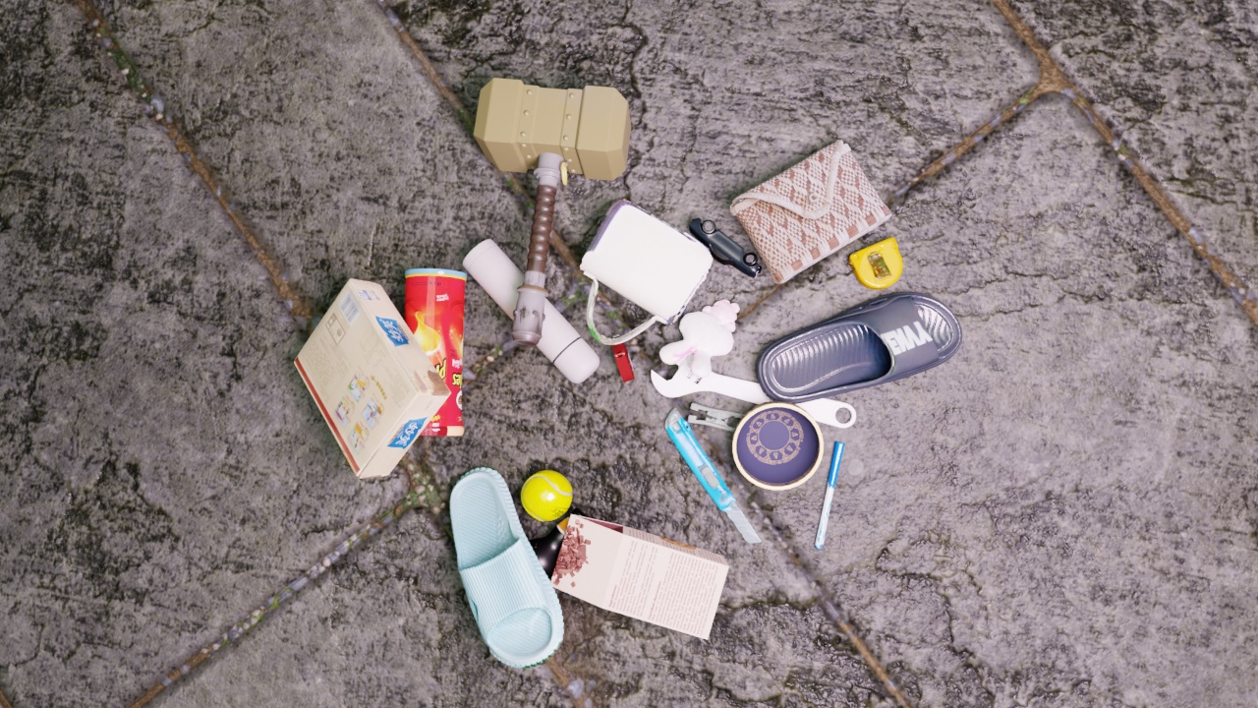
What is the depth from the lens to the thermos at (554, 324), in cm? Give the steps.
Edges: (472, 247), (590, 375)
Physical size parallel to the image plane ≈ 23.0 cm
Size in the image = √((590 - 472)² + (375 - 247)²) = 174 px
Focal length ≈ 900 px
Depth = focal length · physical size / size in the image = 900 · 23.0 / 174 = 119.0 cm
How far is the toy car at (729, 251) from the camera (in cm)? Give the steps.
Edges: (690, 221), (759, 273)
Physical size parallel to the image plane ≈ 11.3 cm
Size in the image = √((759 - 690)² + (273 - 221)²) = 86 px
Depth = focal length · physical size / size in the image = 900 · 11.3 / 86 = 118.3 cm
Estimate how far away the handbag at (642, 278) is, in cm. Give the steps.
Edges: (667, 224), (601, 343)
Physical size parallel to the image plane ≈ 17.8 cm
Size in the image = √((667 - 601)² + (343 - 224)²) = 136 px
Depth = focal length · physical size / size in the image = 900 · 17.8 / 136 = 117.8 cm
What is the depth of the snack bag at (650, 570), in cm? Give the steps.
Edges: (560, 551), (720, 599)
Physical size parallel to the image plane ≈ 21.3 cm
Size in the image = √((720 - 560)² + (599 - 551)²) = 167 px
Depth = focal length · physical size / size in the image = 900 · 21.3 / 167 = 114.8 cm
